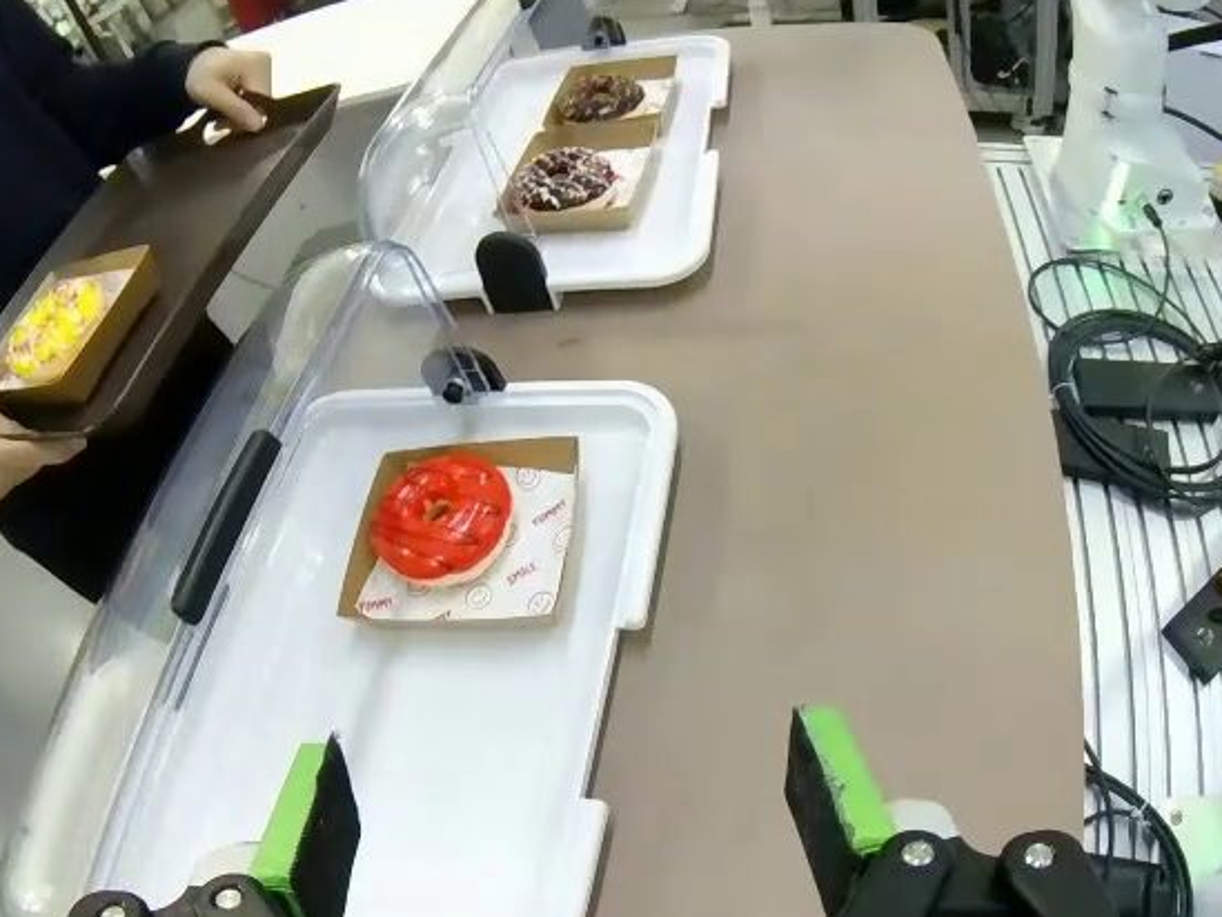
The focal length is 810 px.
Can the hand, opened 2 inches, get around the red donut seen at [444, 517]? no
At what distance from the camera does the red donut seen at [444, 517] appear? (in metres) 0.50 metres
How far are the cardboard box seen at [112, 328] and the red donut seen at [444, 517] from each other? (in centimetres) 26 centimetres
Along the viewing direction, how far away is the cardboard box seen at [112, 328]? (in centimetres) 47 centimetres
